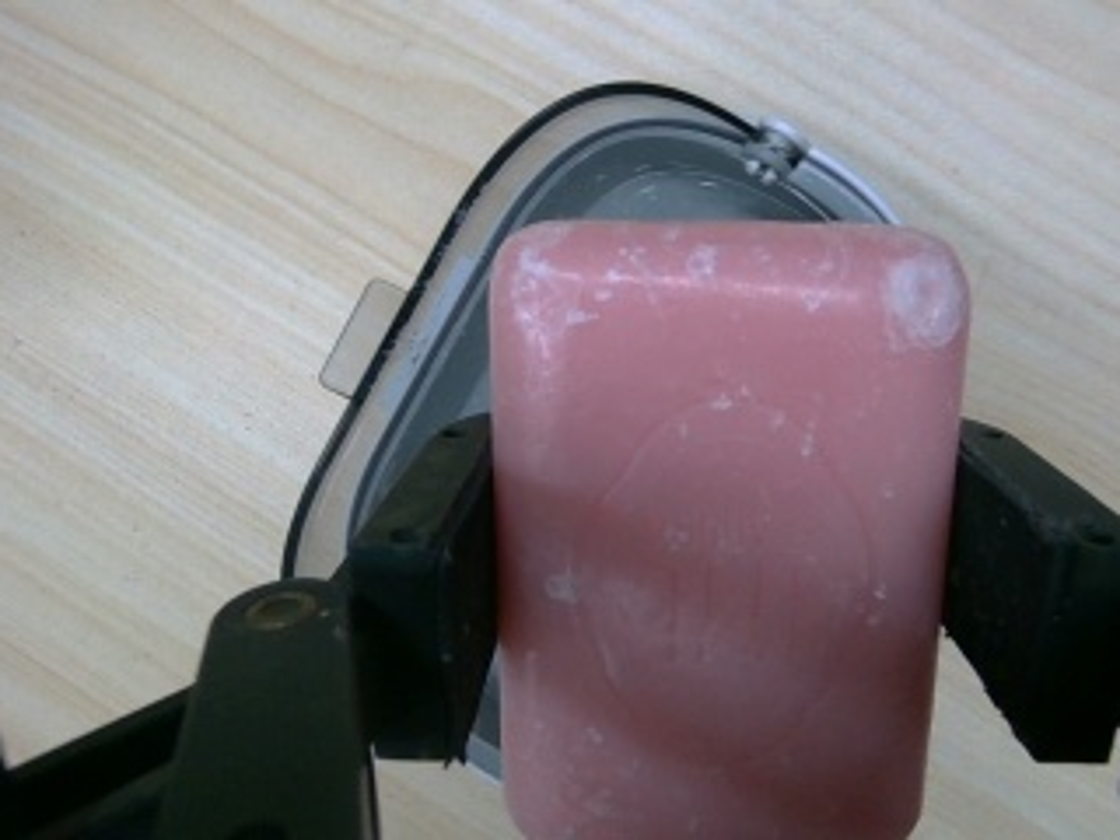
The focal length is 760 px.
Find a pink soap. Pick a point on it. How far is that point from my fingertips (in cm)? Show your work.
Where the fingertips would meet: at (706, 463), depth ≈ 11.2 cm
Pink soap: at (726, 358), depth ≈ 7.7 cm
Ahead = object depth - fingertip depth = 7.7 - 11.2 = -3.5 cm
Right of the fingertips ≈ -0.1 cm
Down from the fingertips ≈ -1.3 cm
Total distance = sqrt(ahead^2 + right^2 + down^2) = sqrt((-3.5)^2 + (-0.1)^2 + (-1.3)^2) = 3.7 cm
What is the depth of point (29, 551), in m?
0.211
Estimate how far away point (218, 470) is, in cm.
20.3
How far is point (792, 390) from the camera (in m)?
0.077
